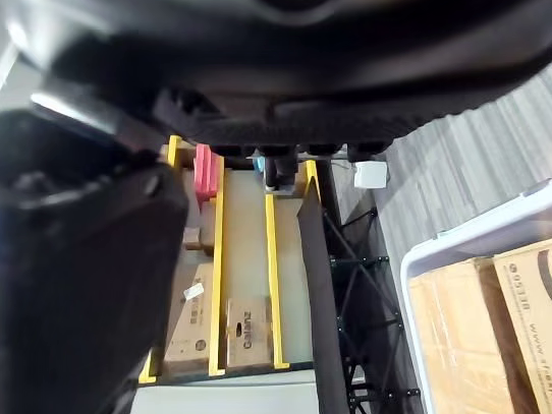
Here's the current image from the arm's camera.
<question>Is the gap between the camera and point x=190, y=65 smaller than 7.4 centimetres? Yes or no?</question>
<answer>Yes.</answer>
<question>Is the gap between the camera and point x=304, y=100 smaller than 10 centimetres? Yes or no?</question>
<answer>Yes.</answer>
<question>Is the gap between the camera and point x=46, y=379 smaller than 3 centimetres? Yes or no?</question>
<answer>No.</answer>
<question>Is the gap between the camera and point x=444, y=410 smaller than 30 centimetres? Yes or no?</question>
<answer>No.</answer>
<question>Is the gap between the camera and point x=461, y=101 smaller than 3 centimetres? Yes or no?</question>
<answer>No.</answer>
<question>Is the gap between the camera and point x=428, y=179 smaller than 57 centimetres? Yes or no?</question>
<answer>No.</answer>
